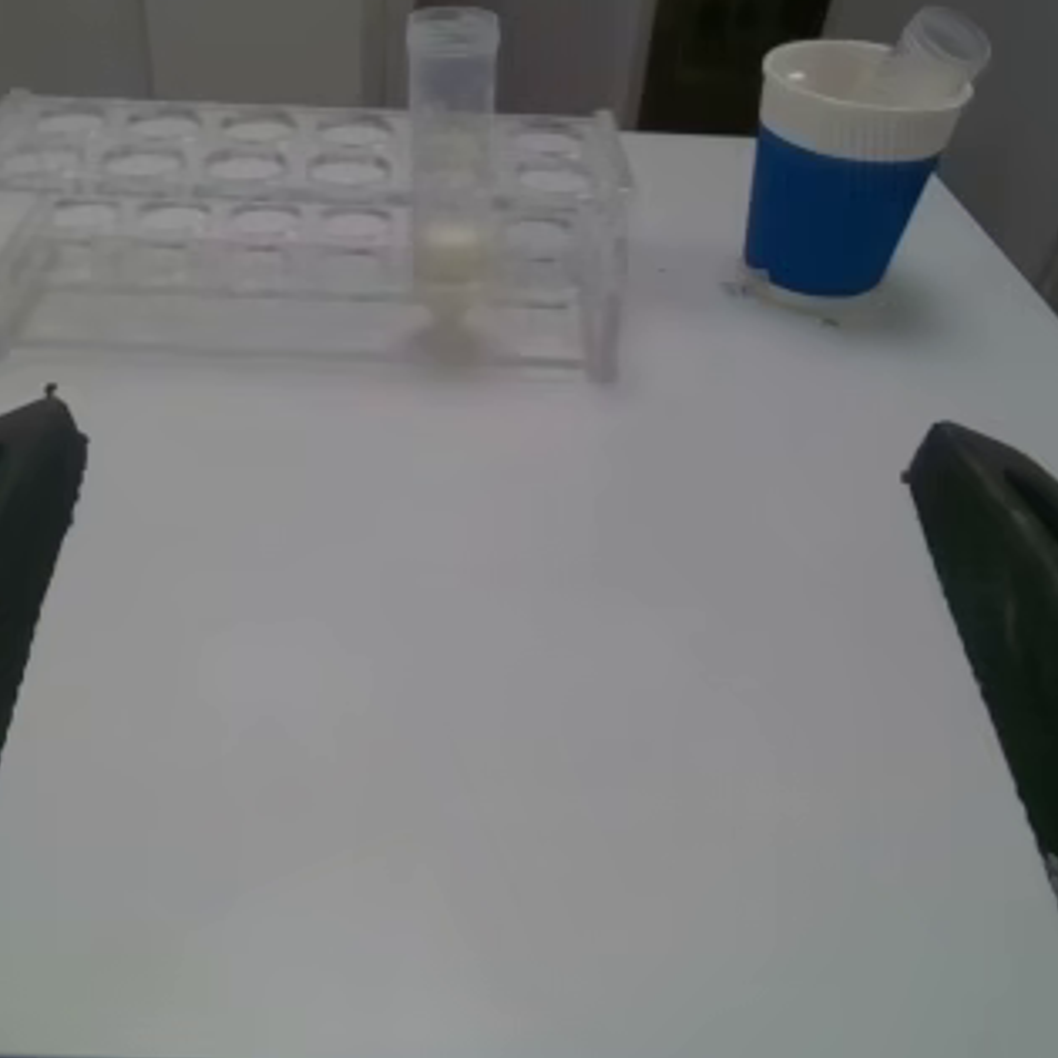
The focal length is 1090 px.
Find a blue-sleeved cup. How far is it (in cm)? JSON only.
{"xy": [851, 129], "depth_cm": 40.1}
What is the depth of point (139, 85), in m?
1.358
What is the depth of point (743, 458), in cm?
37.9
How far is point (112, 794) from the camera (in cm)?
27.0
